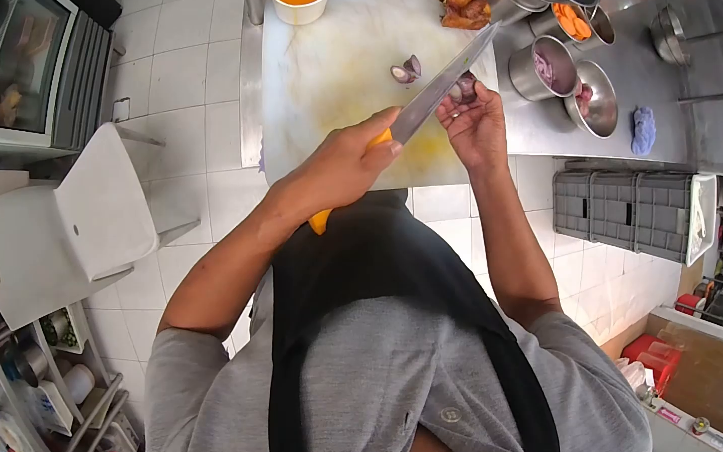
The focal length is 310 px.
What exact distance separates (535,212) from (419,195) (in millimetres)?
734

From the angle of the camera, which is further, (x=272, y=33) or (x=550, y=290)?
(x=272, y=33)

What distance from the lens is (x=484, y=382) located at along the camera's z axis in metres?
0.180

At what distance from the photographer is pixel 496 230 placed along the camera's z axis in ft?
1.223

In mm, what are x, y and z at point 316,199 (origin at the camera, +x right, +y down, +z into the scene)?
(-42, -24, 287)

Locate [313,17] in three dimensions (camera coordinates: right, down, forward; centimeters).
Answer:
(-7.7, -31.1, 38.6)

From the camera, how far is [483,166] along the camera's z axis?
0.375 meters

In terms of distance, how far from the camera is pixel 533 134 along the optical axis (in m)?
0.520

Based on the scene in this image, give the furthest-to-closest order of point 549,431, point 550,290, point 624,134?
point 624,134 → point 550,290 → point 549,431

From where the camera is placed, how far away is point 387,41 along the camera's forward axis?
41.9 centimetres

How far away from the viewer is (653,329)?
173.4cm

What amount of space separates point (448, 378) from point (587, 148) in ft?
2.060

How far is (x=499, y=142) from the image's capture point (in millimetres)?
354

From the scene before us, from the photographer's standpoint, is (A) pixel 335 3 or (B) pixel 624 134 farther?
(B) pixel 624 134

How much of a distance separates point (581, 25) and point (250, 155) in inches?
27.28

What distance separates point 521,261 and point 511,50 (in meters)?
0.417

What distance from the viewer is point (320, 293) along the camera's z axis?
0.239m

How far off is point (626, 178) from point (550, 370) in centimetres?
134.5

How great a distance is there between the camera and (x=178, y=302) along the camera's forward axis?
284mm

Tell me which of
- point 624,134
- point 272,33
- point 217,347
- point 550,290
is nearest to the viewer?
point 217,347

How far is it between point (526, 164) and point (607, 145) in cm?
98.7

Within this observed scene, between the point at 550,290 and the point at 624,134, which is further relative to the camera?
the point at 624,134

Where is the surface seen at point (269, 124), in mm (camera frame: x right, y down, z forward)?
(-132, -143, 411)
